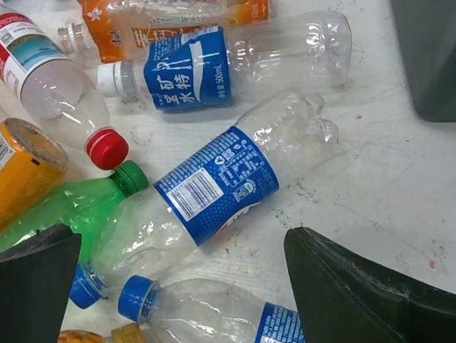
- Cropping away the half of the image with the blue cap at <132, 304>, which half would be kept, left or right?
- right
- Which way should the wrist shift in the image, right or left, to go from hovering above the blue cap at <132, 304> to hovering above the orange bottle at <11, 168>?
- left
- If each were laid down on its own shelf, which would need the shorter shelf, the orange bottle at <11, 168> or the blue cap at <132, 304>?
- the blue cap
